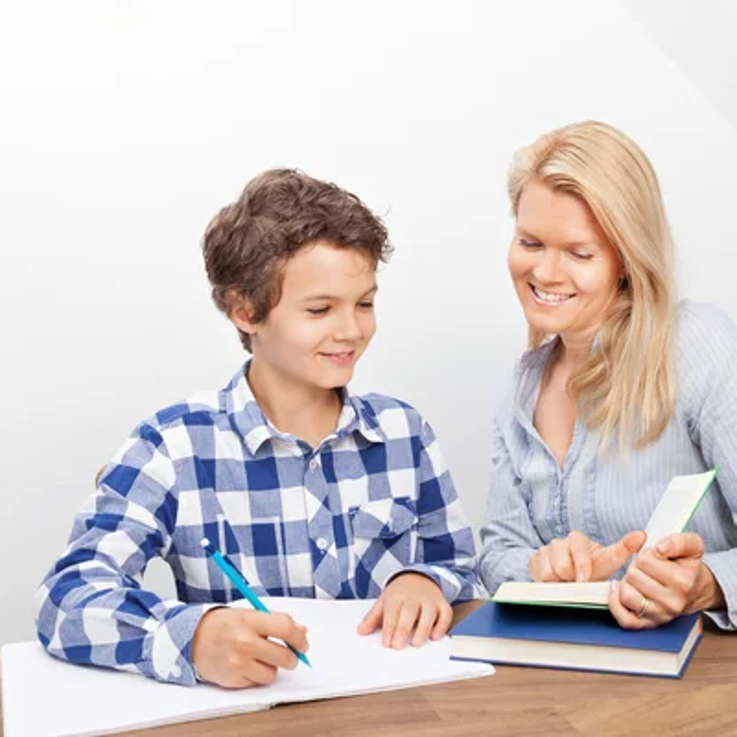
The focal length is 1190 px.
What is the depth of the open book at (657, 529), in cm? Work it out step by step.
Edge pixels: (495, 602), (714, 469)
Real size ≈ 26.8 cm
Size in the image = √((714 - 495)² + (602 - 469)²) = 256 px
Distance from the camera = focal length × real size / size in the image = 1190 × 26.8 / 256 = 124.6 cm
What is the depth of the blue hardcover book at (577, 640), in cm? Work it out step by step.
Edge pixels: (451, 630), (697, 646)
Real size ≈ 25.4 cm
Size in the image = √((697 - 451)² + (646 - 630)²) = 247 px
Distance from the camera = focal length × real size / size in the image = 1190 × 25.4 / 247 = 122.4 cm
